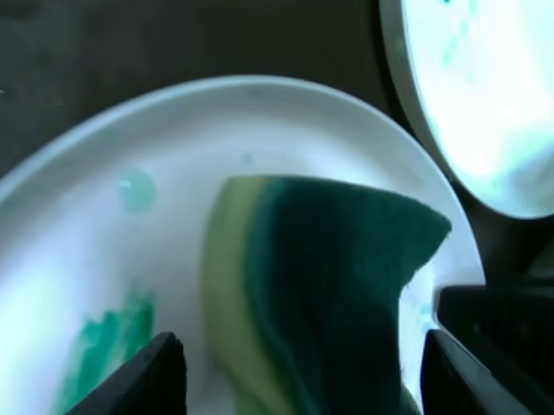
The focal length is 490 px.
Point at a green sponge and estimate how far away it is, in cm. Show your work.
Position in the image: (319, 245)
Edges: (205, 307), (396, 328)
Size in the image = sqrt((396 - 205)^2 + (328 - 307)^2) = 192 px
Actual size: about 4.8 cm
Distance = focal length * actual size / size in the image = 490 * 4.8 / 192 = 12.2 cm
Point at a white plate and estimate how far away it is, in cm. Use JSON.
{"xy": [71, 248], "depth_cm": 11.1}
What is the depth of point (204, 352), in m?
0.126
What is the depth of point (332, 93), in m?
0.141
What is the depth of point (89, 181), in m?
0.112
